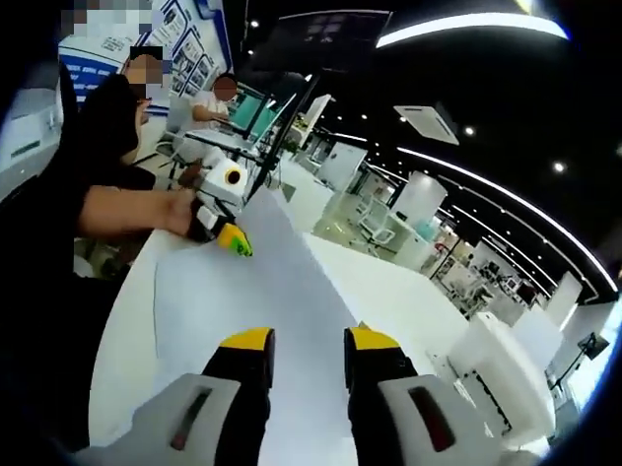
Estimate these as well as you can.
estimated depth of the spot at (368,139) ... 5.05 metres
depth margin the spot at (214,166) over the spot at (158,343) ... 0.14 metres
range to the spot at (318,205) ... 2.11 metres
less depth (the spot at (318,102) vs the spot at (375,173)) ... The spot at (318,102)
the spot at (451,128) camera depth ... 2.27 metres
